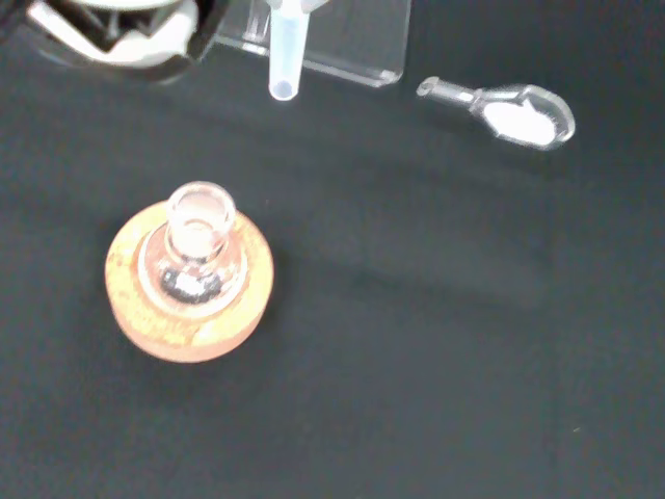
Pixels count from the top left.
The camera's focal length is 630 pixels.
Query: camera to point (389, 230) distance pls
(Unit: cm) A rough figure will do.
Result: Close to 38 cm.
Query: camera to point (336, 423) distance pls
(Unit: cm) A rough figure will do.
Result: Close to 32 cm.
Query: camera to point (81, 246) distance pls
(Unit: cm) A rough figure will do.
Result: Close to 33 cm.
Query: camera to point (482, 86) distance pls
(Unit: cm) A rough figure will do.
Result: Close to 44 cm.
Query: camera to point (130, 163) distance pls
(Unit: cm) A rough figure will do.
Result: Close to 35 cm.
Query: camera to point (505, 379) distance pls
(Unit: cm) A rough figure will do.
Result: Close to 36 cm.
